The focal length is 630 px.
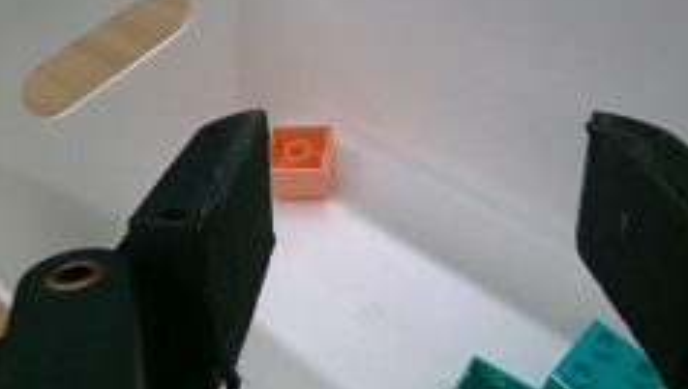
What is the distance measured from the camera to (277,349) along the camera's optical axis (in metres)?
0.277

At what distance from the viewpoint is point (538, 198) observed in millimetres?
283

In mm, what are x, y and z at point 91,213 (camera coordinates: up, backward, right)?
(-8, -286, -111)

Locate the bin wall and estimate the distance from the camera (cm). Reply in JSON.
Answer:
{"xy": [515, 39], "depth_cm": 23.2}

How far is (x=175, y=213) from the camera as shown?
0.249 ft

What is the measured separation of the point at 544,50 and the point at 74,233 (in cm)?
20.8

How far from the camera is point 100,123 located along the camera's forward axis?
0.896 feet

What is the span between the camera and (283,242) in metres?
0.311

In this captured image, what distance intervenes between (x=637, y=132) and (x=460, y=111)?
0.615 ft

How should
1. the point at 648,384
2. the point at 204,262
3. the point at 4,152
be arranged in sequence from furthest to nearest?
1. the point at 4,152
2. the point at 648,384
3. the point at 204,262

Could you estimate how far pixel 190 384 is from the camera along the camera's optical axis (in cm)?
8.0

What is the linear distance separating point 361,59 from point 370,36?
0.054 feet

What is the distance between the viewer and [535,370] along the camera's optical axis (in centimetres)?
25.7

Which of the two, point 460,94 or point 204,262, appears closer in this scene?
point 204,262

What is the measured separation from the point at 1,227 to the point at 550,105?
0.209m

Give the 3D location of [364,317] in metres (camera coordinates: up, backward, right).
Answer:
(-0.053, -0.282, 0.009)

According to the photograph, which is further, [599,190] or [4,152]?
[4,152]

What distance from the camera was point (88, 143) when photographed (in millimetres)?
273

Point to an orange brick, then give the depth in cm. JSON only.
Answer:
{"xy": [300, 164], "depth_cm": 31.0}
